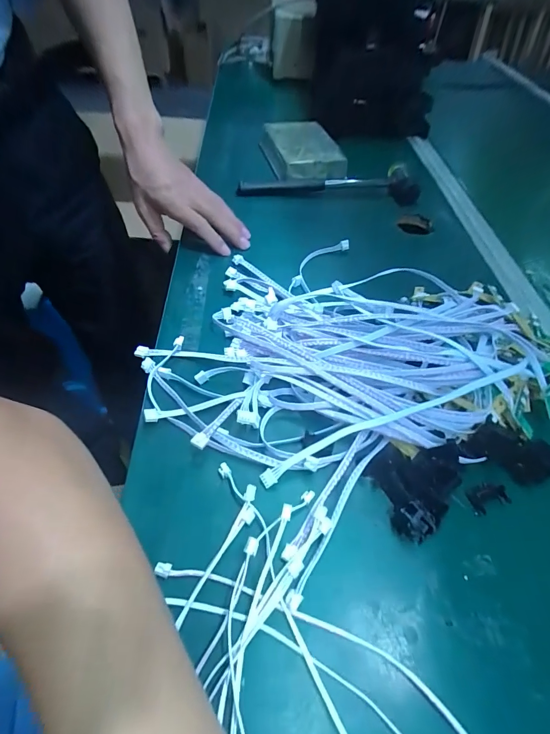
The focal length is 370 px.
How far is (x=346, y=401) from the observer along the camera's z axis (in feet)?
0.987

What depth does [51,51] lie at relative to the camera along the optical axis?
43.6 centimetres

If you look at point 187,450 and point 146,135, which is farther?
point 146,135

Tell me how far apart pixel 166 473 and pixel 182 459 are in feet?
0.053

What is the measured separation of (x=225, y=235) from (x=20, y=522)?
1.225 feet

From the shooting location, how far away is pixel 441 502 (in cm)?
26.7

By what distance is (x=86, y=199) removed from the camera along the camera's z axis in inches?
20.04

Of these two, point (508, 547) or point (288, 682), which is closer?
point (288, 682)

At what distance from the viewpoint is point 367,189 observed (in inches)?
22.46

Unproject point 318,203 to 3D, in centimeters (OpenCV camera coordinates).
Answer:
(6.7, -25.4, 56.8)

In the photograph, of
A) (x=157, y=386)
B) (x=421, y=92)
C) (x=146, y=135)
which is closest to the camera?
(x=157, y=386)

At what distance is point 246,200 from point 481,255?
0.346 m

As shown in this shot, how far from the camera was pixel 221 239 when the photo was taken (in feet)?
1.492

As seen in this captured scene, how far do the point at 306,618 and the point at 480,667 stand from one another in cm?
10.7

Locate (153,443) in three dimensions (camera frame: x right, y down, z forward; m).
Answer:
(-0.099, 0.063, 0.298)

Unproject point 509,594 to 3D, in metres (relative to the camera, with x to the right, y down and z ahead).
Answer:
(0.157, 0.152, 0.244)

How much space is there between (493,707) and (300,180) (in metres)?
0.608

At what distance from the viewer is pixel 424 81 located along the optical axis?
70.9 cm

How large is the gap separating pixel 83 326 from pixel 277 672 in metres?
0.595

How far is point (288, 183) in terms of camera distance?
22.09 inches

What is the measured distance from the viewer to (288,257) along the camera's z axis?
666 mm

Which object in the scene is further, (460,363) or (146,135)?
(146,135)

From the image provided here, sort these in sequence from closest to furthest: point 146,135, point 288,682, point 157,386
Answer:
point 288,682, point 157,386, point 146,135
